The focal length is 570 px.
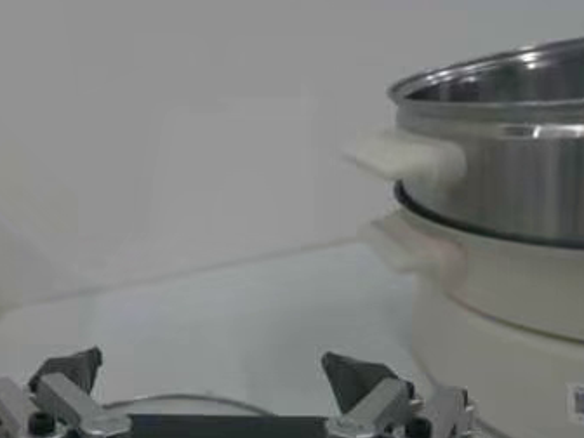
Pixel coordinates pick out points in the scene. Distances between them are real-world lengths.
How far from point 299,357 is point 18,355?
0.984ft

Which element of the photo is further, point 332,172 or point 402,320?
point 332,172

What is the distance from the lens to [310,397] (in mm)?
461

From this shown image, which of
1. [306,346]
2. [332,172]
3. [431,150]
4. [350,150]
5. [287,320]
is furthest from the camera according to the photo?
[332,172]

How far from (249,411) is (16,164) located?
0.40m

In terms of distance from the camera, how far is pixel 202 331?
0.57 m

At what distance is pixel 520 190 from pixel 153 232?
466 millimetres

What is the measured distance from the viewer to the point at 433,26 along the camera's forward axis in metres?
0.68

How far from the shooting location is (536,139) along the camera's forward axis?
1.016ft

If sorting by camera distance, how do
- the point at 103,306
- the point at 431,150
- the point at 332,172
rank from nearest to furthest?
the point at 431,150 < the point at 103,306 < the point at 332,172

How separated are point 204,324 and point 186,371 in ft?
0.27

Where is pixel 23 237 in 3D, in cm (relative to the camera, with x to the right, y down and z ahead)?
(-32.9, 2.2, 65.8)

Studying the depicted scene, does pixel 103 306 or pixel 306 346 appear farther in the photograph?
pixel 103 306

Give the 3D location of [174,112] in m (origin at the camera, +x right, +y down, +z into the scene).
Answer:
(-0.136, -0.123, 0.648)

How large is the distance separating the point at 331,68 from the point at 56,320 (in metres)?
0.43

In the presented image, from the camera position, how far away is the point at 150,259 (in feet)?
2.29

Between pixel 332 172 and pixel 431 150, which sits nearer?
pixel 431 150

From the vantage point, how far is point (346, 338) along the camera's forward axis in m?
0.54

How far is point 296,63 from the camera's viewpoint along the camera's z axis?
25.97 inches

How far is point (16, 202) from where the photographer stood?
0.64 metres

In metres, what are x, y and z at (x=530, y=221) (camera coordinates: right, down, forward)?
(0.123, 0.001, 0.326)

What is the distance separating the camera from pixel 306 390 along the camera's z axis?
471mm

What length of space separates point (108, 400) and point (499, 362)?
0.31 metres
